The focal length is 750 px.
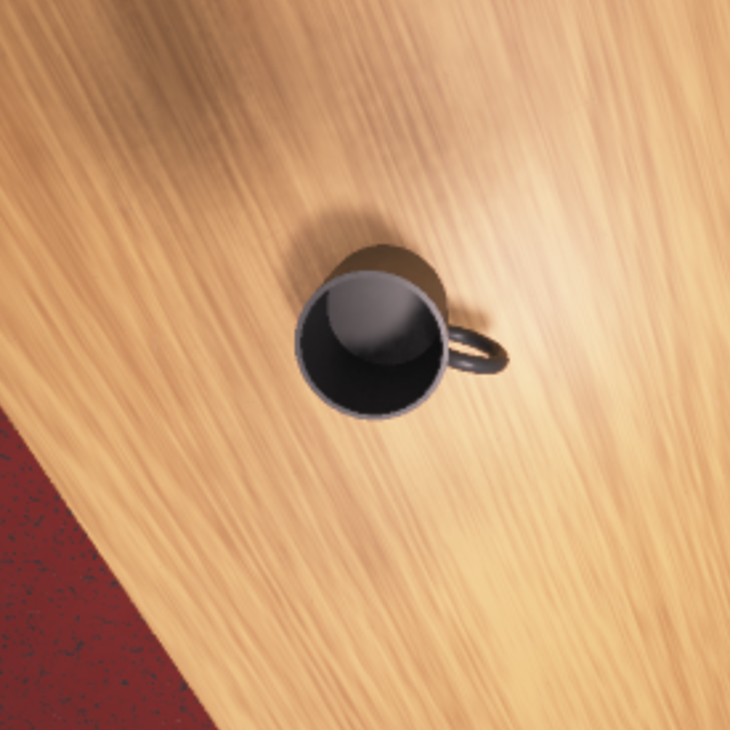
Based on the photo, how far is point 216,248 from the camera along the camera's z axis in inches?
18.85

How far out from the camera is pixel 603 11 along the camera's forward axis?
1.374ft

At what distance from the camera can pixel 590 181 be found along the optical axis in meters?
0.443

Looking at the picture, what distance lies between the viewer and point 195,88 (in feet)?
1.493

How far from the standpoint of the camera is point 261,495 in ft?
1.714

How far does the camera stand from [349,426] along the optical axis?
0.502 m

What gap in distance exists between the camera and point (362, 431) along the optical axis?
0.502 metres
